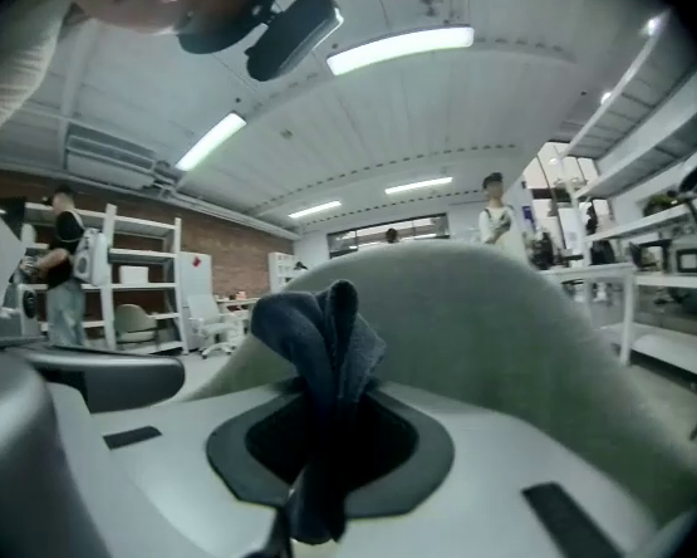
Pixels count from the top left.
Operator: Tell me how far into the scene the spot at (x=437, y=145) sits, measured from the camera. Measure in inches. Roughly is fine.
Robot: 101 inches
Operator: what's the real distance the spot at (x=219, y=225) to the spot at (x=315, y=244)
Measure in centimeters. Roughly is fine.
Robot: 278 centimeters
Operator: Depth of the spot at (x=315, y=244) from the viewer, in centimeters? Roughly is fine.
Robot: 562 centimeters
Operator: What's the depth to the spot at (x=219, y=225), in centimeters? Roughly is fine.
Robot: 352 centimeters
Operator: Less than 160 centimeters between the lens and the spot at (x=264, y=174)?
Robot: no
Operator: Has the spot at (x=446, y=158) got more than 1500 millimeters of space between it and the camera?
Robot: yes
